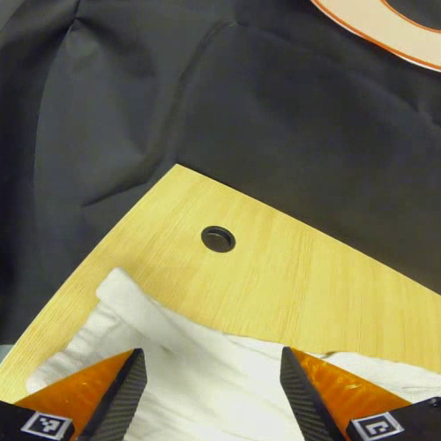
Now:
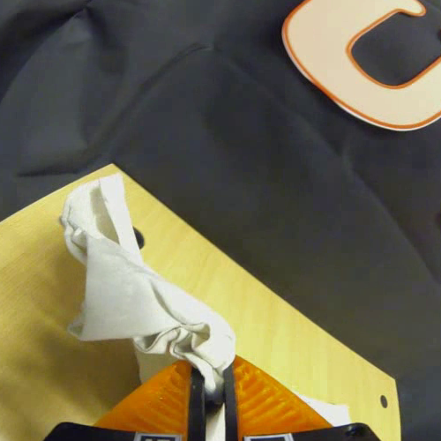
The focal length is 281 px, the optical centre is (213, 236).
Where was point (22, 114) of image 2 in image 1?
[60, 142]
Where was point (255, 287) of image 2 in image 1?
[359, 261]
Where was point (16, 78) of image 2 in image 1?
[36, 109]
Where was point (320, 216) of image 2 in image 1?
[413, 177]
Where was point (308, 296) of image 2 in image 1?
[412, 261]
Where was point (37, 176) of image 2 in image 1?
[103, 200]
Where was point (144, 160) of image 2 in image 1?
[210, 154]
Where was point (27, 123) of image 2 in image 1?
[70, 150]
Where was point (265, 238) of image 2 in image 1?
[361, 210]
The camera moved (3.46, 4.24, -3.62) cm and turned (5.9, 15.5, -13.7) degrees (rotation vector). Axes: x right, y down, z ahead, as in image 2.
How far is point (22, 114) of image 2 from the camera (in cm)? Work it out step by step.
Same point in image 1: (60, 142)
Lens distortion: too large to triangulate
Depth ≈ 37.4 cm
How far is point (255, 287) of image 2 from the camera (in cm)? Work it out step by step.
Same point in image 1: (359, 261)
Lens distortion: too large to triangulate
Depth ≈ 63.9 cm
